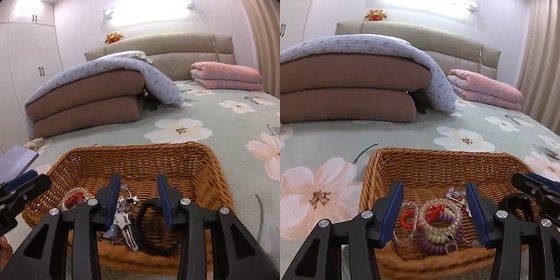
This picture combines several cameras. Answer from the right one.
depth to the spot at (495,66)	160.9 cm
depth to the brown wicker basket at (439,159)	25.7 cm
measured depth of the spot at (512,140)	53.4 cm
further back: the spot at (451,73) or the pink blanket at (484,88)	the spot at (451,73)
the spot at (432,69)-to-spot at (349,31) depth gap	63.6 cm
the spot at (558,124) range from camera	117.1 cm
